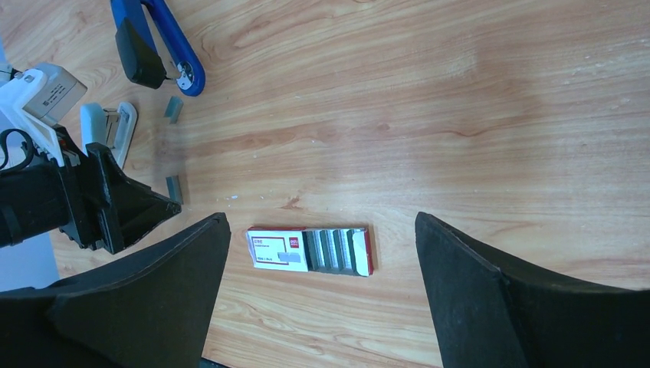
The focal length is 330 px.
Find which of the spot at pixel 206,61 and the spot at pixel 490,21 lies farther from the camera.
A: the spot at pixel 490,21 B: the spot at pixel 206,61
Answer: B
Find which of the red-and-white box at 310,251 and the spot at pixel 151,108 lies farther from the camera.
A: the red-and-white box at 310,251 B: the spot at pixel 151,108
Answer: B
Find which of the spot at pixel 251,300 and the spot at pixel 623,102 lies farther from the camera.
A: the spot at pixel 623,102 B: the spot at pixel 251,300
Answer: B
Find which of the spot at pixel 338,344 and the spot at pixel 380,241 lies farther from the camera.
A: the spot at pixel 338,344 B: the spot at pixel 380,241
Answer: A
